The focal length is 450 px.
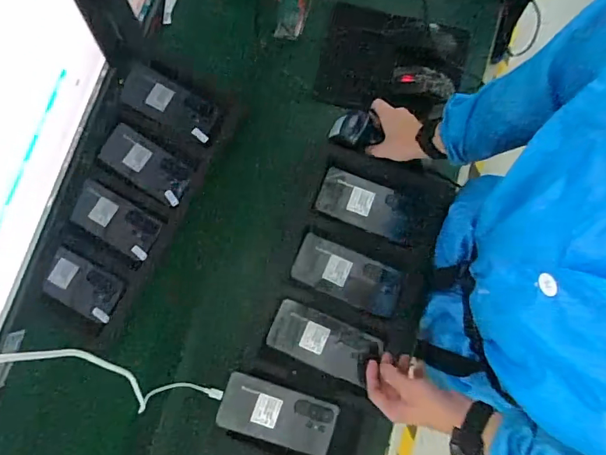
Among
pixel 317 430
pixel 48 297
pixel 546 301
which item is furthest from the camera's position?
pixel 48 297

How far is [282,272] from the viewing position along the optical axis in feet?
2.294

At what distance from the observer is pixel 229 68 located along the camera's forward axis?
31.53 inches

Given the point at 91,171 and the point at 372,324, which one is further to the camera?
the point at 91,171

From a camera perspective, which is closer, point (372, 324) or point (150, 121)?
point (372, 324)

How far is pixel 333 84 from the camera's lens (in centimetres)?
79.7

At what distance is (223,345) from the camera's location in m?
0.663

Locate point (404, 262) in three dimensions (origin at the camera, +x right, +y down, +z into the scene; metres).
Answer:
(0.156, 0.054, 0.693)

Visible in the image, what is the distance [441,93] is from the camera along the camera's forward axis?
29.75 inches

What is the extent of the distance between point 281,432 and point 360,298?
0.739ft

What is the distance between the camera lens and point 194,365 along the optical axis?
645mm

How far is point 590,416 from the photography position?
32.8cm

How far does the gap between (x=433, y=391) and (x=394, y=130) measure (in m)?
0.388

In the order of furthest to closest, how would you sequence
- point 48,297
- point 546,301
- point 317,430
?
point 48,297
point 317,430
point 546,301

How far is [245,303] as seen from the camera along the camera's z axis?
0.686 metres

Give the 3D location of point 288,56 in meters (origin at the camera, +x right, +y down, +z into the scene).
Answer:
(-0.026, -0.313, 0.822)

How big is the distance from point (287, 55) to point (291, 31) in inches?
1.70

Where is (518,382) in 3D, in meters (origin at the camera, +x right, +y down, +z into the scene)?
(0.199, 0.143, 0.416)

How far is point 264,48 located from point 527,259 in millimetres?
600

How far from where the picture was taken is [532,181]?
1.352ft

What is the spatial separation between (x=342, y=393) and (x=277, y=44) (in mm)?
604

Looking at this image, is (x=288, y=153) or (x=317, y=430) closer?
(x=317, y=430)

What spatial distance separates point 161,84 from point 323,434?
626 millimetres
